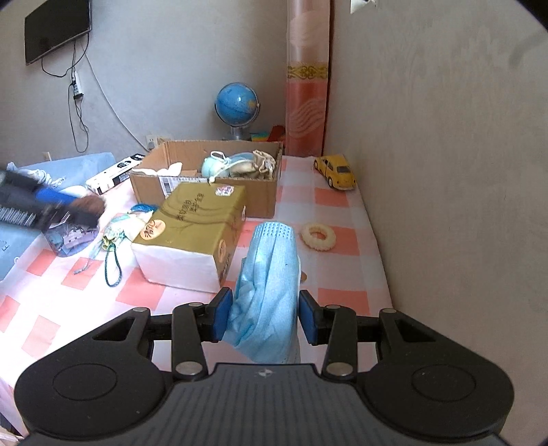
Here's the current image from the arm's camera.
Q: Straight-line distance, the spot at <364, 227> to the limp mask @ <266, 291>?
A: 273 mm.
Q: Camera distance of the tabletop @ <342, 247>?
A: 317 mm.
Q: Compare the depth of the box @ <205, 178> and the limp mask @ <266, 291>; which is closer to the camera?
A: The limp mask.
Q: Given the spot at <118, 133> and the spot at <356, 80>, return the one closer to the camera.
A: The spot at <356, 80>.
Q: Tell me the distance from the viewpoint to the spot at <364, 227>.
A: 351 mm.
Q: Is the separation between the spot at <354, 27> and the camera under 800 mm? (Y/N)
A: Y.
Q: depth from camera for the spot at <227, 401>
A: 46 mm.
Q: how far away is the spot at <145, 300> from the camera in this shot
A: 252 mm.
